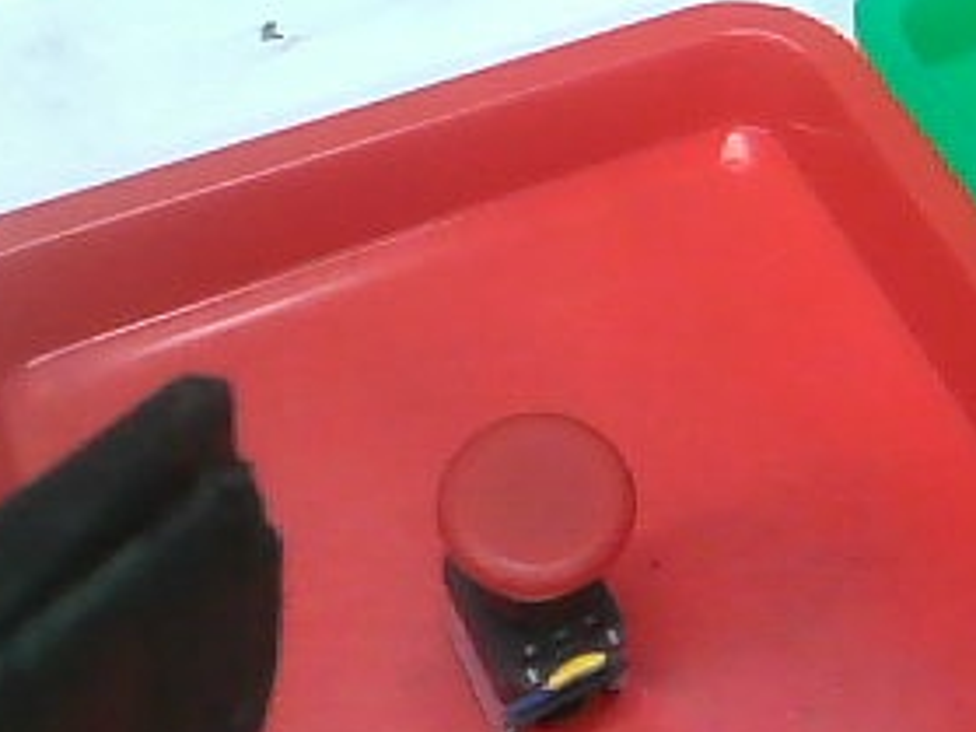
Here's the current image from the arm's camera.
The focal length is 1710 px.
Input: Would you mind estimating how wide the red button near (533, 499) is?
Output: I'd say 3.7 centimetres.
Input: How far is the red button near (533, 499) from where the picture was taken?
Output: About 32.6 centimetres.
